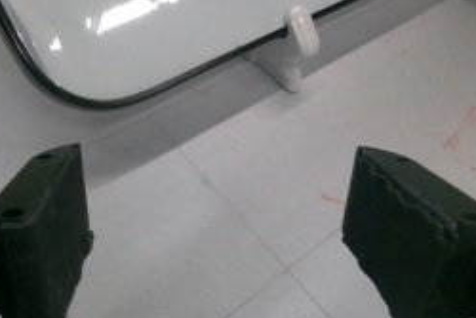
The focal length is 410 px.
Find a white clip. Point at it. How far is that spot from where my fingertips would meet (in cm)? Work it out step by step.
Where the fingertips would meet: at (210, 195), depth ≈ 10.8 cm
White clip: at (277, 56), depth ≈ 20.0 cm
Forward = object depth - fingertip depth = 20.0 - 10.8 = 9.2 cm
Right of the fingertips ≈ 3.6 cm
Down from the fingertips ≈ -7.2 cm
Straight-line distance = sqrt(forward^2 + right^2 + down^2) = sqrt(9.2^2 + 3.6^2 + (-7.2)^2) = 12.2 cm
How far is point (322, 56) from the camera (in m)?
0.23
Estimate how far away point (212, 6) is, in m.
0.17
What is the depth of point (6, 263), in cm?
7.7
